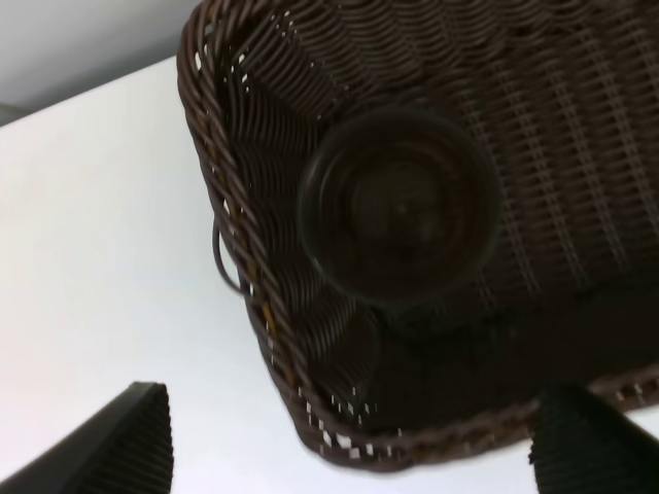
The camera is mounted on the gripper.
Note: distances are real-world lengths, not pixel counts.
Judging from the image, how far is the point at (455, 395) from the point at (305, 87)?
15.0 cm
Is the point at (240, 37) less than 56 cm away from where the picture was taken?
yes
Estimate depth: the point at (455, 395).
25.2 cm
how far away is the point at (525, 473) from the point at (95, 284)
24.4 cm
